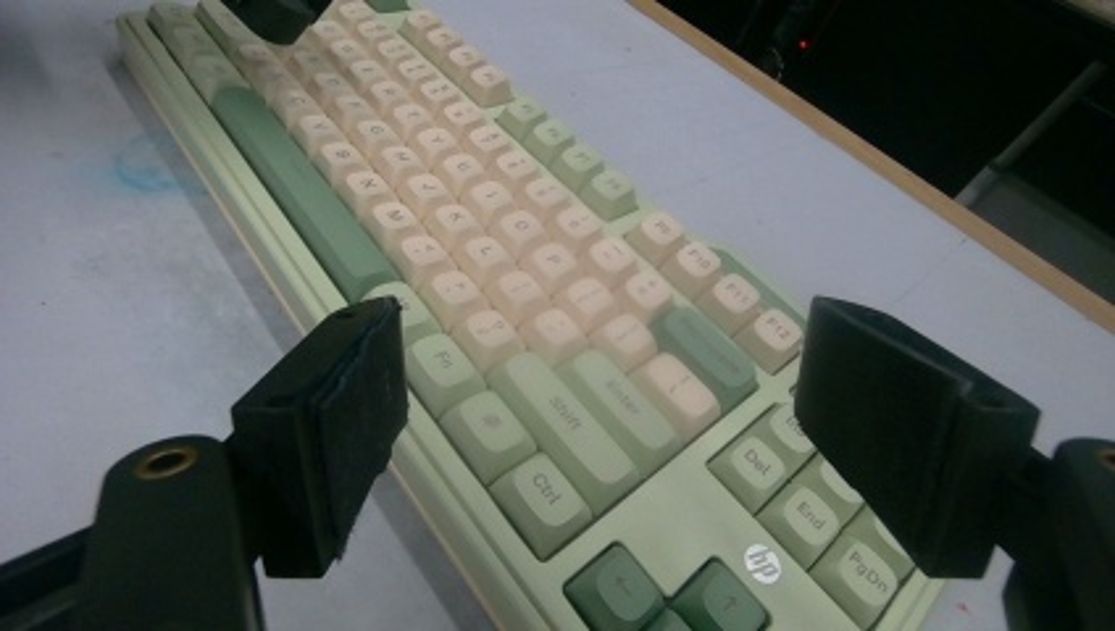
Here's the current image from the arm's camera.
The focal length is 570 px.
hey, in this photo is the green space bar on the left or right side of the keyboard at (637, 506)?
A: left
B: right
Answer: A
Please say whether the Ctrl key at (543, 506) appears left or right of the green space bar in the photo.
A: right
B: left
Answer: A
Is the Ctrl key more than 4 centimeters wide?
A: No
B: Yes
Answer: A
